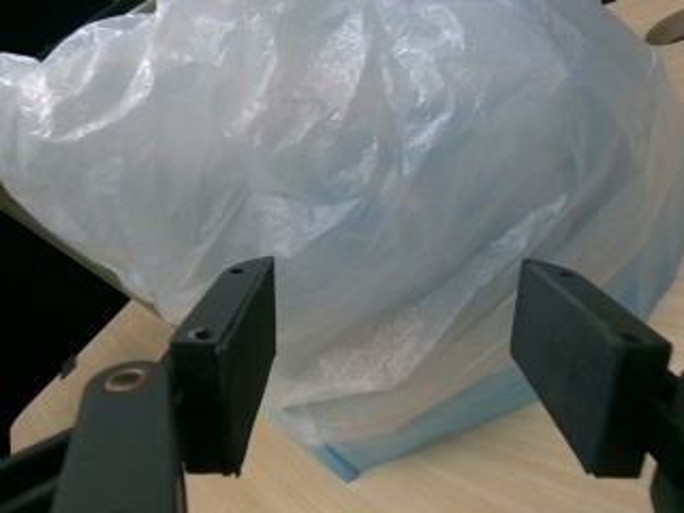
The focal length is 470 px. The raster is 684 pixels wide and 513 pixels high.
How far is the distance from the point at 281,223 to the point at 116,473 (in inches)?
4.57

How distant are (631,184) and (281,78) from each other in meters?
0.126

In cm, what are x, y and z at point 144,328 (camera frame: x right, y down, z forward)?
(-21.8, 7.9, 51.7)

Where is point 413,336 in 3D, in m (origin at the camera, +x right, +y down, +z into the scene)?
(0.024, 0.027, 0.154)

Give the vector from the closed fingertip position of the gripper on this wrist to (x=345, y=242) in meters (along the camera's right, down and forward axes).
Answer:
(-0.010, -0.011, 0.039)

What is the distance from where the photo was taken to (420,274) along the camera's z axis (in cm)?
15.1

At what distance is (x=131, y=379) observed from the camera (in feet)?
0.221

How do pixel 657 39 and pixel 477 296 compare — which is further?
pixel 657 39

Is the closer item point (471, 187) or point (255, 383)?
point (255, 383)

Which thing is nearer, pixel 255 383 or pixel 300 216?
pixel 255 383

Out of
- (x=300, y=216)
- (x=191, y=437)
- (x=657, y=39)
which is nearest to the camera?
(x=191, y=437)

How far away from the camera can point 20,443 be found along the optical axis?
1.606ft

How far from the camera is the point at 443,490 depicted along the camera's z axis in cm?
17.5

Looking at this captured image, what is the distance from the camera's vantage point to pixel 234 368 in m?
0.074

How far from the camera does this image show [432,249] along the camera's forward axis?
5.85 inches

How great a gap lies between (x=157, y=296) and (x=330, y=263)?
8.2 centimetres

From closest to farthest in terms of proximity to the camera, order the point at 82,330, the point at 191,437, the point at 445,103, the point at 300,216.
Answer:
the point at 191,437, the point at 445,103, the point at 300,216, the point at 82,330

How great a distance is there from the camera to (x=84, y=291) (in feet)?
3.429

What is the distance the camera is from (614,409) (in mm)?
71

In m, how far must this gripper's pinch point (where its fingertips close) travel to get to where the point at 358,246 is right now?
0.040

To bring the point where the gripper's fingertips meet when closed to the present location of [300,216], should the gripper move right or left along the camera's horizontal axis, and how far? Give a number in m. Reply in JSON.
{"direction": "left", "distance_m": 0.025}

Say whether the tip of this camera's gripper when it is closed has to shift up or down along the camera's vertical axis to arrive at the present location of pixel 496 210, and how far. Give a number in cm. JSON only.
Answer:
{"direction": "up", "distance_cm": 2.1}

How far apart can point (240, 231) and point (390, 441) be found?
0.104 metres

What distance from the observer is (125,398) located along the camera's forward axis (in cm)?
6.3

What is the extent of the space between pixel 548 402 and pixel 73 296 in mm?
1142

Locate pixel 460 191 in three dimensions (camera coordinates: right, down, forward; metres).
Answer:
(0.037, -0.020, 0.144)

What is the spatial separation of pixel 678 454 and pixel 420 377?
0.098 meters
